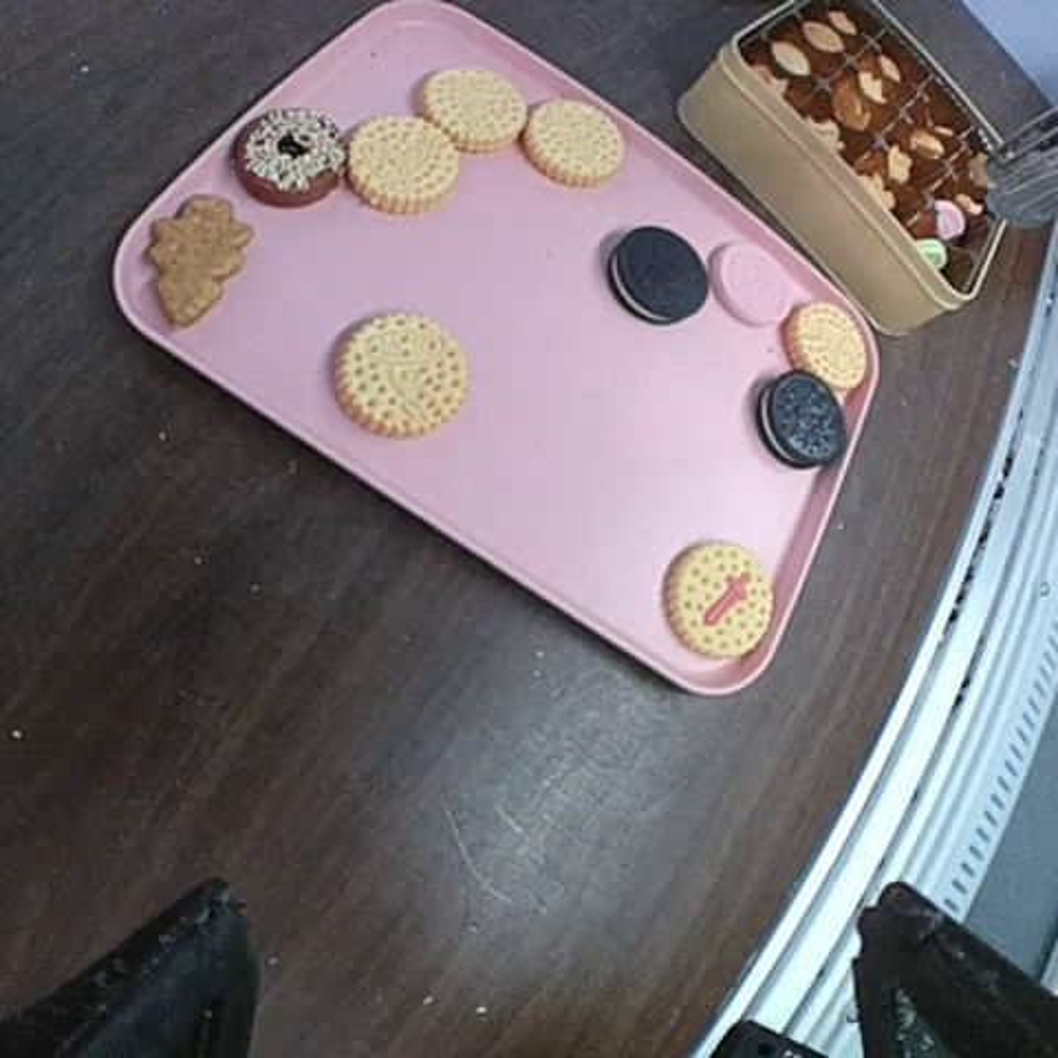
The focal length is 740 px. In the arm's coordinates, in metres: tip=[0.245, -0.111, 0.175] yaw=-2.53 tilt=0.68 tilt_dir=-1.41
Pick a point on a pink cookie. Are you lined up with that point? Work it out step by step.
Pink cookie: pixel (752, 285)
Spot straight below the gripper: (397, 778)
Gap right in the image ~ 0.156 m
Gap up in the image ~ 0.220 m
Image right, in the arm's axes = (cos(yaw), sin(yaw)) = (cos(-2.53), sin(-2.53)) = (-0.819, -0.574)
Image up, in the arm's axes = (-sin(yaw), cos(yaw)) = (0.574, -0.819)
Move = gap right * image right + gap up * image up = 0.156 * (-0.819, -0.574) + 0.220 * (0.574, -0.819) = (-0.001, -0.270) m
Target = tip + move = (0.245, -0.111) + (-0.001, -0.270) = (0.244, -0.381) m
Length of the move = sqrt((-0.001)**2 + (-0.270)**2) = 0.270 m
Lined up (within 0.02 m)? 0.270 >= 0.02, so no
